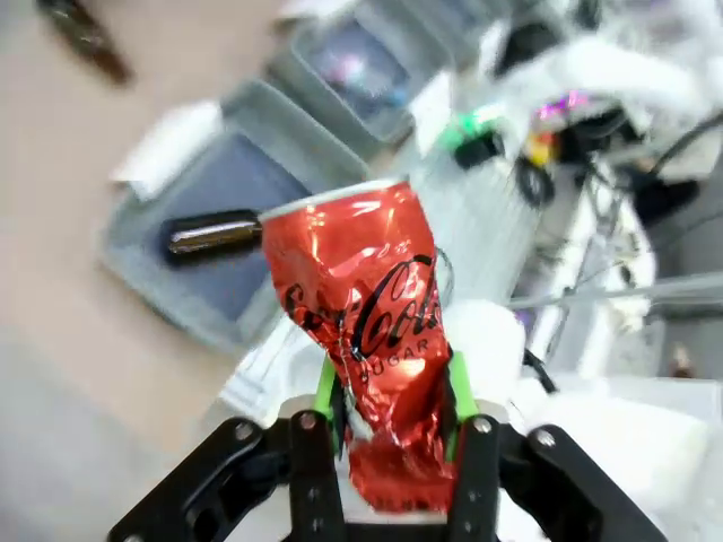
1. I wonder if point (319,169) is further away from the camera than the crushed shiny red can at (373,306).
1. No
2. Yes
2
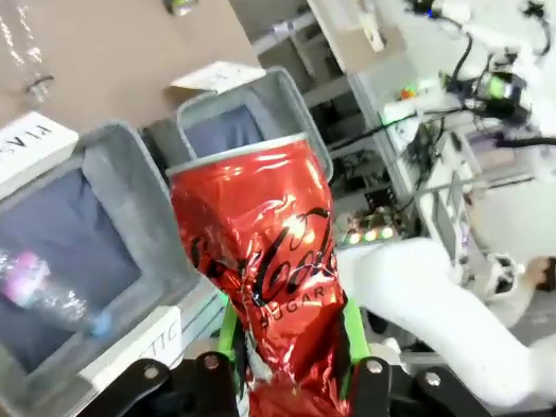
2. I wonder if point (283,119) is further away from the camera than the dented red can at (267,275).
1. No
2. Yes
2
